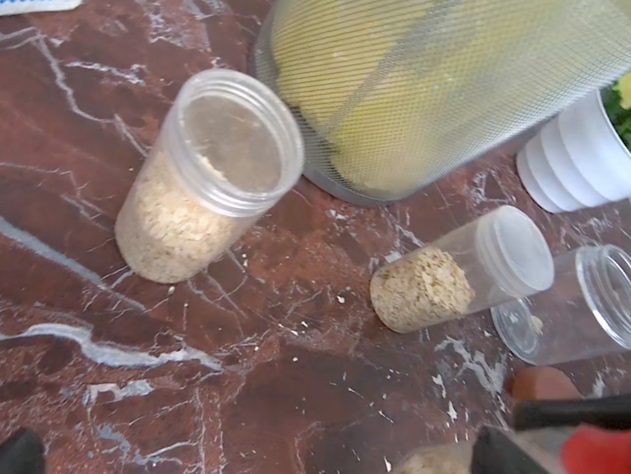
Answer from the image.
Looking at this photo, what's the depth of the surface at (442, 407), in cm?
36.7 centimeters
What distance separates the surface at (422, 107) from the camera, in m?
0.286 meters
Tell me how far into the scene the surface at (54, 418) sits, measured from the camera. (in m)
0.206 meters
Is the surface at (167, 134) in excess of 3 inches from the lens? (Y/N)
Y
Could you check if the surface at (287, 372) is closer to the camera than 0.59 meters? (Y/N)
Y
